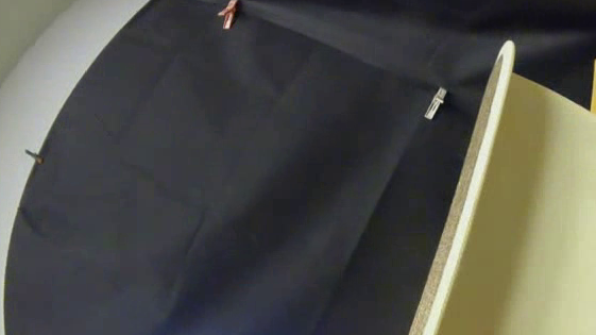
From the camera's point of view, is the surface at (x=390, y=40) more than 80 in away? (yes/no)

no

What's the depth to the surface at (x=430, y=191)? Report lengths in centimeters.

88.9 cm

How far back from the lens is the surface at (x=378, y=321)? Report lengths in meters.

0.818 m

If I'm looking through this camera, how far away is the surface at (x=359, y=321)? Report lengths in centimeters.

82.4 cm

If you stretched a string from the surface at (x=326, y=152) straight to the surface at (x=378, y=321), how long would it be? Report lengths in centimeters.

53.9 cm

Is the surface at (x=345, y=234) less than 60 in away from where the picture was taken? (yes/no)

yes

